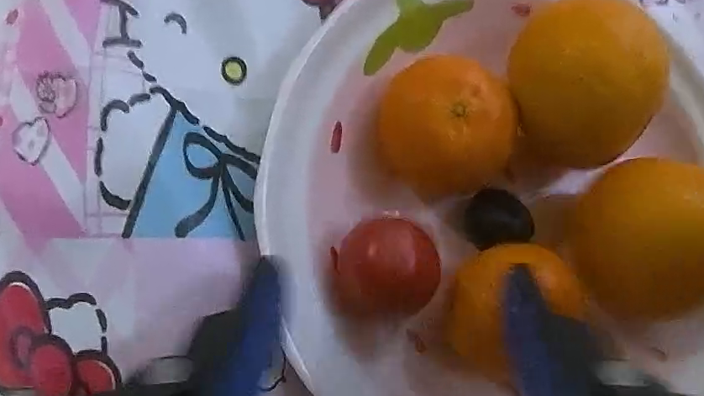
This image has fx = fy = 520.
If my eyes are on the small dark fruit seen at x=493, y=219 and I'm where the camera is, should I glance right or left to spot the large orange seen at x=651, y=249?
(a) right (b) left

(a) right

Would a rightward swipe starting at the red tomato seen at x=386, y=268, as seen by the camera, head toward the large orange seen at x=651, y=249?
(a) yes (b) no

(a) yes

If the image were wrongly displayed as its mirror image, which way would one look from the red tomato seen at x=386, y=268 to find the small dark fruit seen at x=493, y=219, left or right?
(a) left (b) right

(a) left

